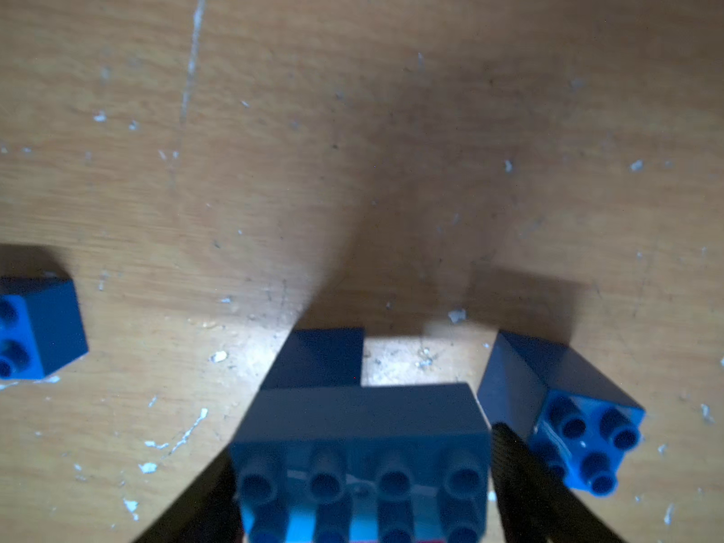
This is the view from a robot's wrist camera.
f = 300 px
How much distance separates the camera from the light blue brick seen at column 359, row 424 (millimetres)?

67 mm

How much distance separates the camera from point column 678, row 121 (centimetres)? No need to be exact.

11 cm

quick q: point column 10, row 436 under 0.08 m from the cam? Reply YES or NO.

NO

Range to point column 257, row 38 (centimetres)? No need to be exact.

10 cm

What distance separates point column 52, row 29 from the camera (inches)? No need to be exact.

4 in

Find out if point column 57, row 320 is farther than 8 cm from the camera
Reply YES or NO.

YES

